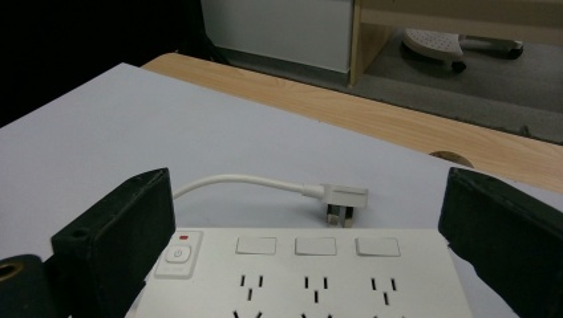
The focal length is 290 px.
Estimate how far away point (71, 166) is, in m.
0.340
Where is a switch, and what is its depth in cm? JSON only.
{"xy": [310, 245], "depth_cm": 21.0}
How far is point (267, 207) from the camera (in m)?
0.269
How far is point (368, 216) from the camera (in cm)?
25.2
